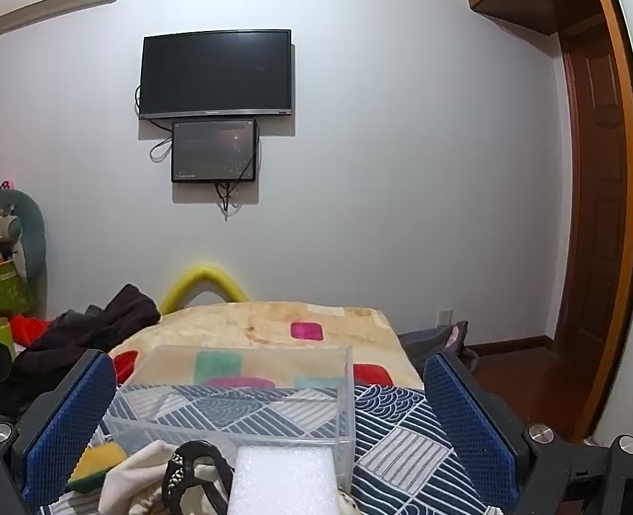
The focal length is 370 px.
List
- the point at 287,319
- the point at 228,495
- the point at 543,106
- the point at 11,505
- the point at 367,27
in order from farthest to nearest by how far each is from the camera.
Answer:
1. the point at 543,106
2. the point at 367,27
3. the point at 287,319
4. the point at 228,495
5. the point at 11,505

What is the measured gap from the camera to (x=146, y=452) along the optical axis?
261 millimetres

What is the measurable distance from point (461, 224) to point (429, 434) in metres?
1.690

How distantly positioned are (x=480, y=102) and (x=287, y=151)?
3.679 ft

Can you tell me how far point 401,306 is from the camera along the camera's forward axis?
1.920 meters

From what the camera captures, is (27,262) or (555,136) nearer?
(27,262)

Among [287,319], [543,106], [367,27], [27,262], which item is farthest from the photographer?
[543,106]

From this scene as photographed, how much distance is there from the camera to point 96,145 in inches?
61.18

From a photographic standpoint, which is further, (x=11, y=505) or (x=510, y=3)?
(x=510, y=3)

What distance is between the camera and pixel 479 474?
79mm

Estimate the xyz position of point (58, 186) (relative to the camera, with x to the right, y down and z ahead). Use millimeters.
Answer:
(-1339, -379, 1554)

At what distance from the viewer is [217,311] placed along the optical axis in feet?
3.277

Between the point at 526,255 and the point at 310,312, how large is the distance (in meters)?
1.590

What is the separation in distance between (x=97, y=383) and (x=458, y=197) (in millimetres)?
1978

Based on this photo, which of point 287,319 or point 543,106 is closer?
point 287,319

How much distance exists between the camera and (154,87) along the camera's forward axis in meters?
1.487

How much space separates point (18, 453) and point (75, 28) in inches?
88.32

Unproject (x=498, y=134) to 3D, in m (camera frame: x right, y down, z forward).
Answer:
(1.045, -0.676, 1.820)

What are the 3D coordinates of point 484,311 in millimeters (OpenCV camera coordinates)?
(1002, 316, 2005)

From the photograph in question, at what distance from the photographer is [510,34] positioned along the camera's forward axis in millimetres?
1727

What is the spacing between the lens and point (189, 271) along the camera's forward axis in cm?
173.3

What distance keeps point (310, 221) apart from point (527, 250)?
1.339m

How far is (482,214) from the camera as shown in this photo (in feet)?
6.190
